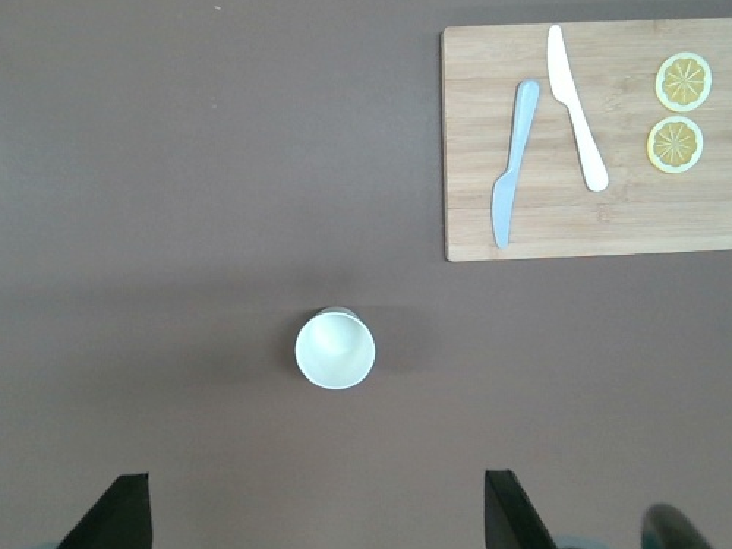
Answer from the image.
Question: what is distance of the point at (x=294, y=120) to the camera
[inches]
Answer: 23.3 in.

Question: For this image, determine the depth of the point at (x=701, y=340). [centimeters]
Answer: 64.2 cm.

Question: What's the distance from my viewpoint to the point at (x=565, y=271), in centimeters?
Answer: 62.5 cm.

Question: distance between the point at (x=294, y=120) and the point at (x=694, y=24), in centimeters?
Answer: 42.8 cm.

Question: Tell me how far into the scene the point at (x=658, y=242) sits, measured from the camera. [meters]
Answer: 0.618 m.

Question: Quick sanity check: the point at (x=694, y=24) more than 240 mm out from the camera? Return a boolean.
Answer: True

